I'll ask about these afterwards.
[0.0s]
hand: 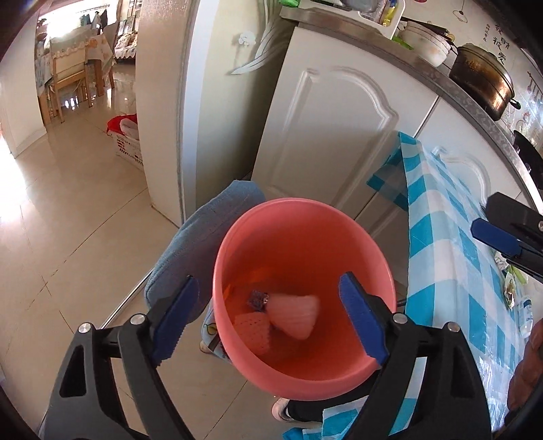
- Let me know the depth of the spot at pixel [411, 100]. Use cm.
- 35.3 cm
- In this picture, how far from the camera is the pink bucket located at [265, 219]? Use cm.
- 24.9 cm
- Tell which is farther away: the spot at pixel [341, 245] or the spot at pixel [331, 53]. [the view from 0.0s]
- The spot at pixel [331, 53]
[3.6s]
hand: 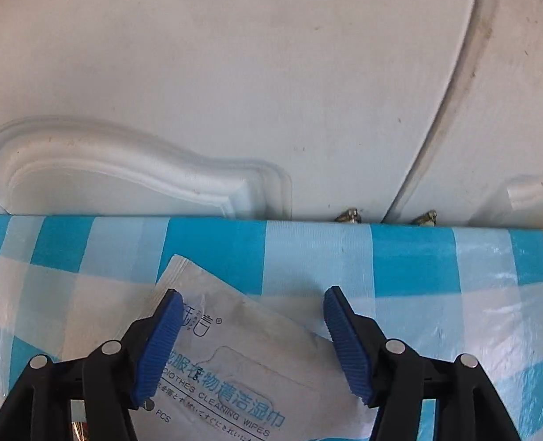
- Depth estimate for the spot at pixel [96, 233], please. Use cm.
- 14.7 cm
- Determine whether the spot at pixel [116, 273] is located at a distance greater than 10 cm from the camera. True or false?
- True
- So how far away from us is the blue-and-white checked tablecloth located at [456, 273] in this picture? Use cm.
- 12.8 cm
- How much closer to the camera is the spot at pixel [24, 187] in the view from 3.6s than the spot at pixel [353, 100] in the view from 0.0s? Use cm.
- 30.5 cm
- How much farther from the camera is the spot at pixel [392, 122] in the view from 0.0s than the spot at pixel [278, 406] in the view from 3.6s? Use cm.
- 32.2 cm
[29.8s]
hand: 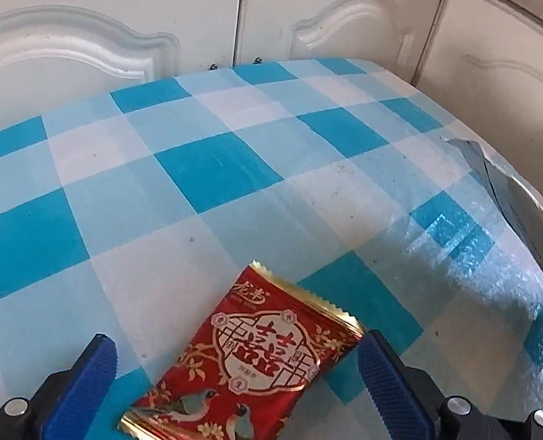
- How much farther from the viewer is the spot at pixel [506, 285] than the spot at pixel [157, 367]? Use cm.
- 6.8 cm
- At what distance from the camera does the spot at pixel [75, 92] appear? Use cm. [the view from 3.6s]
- 7.6 cm
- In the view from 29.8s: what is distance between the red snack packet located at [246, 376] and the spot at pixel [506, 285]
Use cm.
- 18.1 cm
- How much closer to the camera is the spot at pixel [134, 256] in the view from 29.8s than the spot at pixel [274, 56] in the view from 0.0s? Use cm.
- 36.8 cm
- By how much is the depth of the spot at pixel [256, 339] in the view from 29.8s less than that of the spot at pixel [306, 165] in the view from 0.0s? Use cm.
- 51.9 cm
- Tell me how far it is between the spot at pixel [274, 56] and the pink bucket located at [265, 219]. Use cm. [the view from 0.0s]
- 58.7 cm
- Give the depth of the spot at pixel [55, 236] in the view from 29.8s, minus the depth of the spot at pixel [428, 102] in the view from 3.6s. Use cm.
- 5.7 cm
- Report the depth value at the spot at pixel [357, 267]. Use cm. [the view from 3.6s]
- 13.3 cm
